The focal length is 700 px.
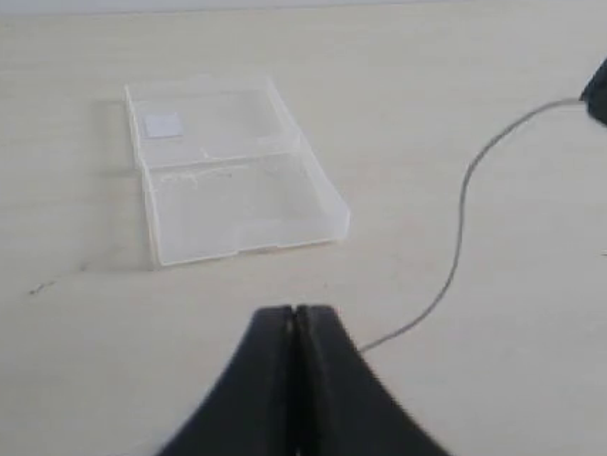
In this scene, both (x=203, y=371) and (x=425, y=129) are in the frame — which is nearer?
(x=203, y=371)

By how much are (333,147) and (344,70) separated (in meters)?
0.121

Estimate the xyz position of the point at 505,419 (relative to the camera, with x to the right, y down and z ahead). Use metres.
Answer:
(0.091, 0.086, 0.328)

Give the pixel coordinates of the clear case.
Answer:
(233,166)

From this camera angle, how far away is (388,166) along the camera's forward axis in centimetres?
47.7

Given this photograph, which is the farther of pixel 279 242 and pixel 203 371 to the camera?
pixel 279 242

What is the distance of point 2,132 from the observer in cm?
47.4

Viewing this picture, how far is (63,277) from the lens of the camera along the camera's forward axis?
1.225ft

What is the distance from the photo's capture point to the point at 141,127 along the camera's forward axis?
492 mm

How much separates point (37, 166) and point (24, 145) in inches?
1.10

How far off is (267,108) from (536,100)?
219mm

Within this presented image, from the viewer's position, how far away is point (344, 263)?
1.310 feet

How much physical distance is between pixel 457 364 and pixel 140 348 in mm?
154

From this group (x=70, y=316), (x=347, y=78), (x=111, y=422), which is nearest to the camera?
(x=111, y=422)

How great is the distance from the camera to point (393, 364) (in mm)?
347

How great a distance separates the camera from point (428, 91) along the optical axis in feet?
1.854

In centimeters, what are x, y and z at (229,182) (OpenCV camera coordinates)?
(-4.8, -2.9, 44.8)

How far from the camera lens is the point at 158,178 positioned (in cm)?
44.6
